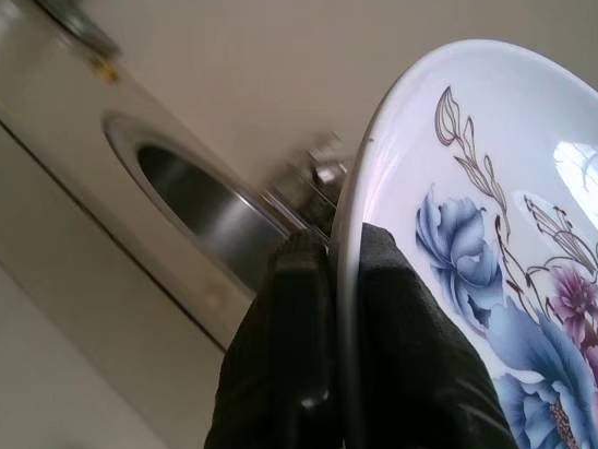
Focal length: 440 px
The range from the camera to the surface at (116, 75) is 84.6 cm.
The photo places the surface at (148, 249) at a depth of 27.8 cm.
The estimated distance from the surface at (479, 256) to the surface at (148, 249) is 20.6 cm.
Looking at the surface at (262, 72) and the surface at (479, 256), what sits nearer the lens is the surface at (479, 256).
The distance between the lens and the surface at (60, 315) is 28.3 cm.
The estimated depth of the surface at (184, 338) from the camera is 27.4 cm.
